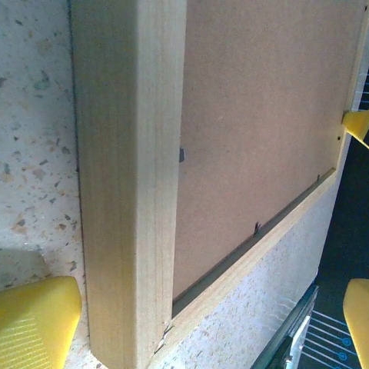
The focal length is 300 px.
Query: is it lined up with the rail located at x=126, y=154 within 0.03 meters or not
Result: No.
